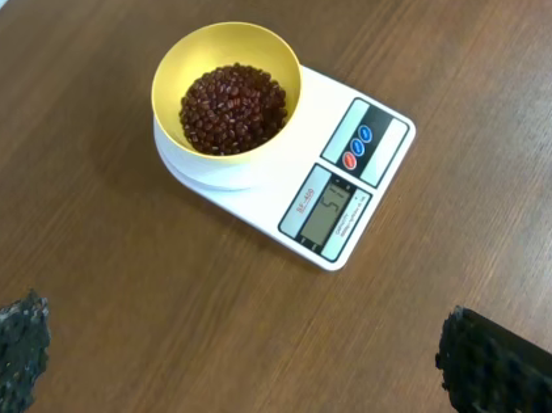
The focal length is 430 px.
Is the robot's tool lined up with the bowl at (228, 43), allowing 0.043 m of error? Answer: Yes.
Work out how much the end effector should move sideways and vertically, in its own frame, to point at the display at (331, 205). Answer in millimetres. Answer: 67 mm right / 107 mm down.
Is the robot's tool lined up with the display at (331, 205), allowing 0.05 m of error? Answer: No.
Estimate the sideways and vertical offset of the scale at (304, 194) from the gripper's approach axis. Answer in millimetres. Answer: 45 mm right / 99 mm down.
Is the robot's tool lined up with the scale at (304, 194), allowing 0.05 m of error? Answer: No.
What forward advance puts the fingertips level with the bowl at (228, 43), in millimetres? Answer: Roughly 302 mm.
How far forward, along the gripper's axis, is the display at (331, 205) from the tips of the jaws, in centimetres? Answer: Roughly 24.3 cm.
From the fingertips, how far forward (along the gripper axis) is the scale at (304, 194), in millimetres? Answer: Roughly 247 mm.
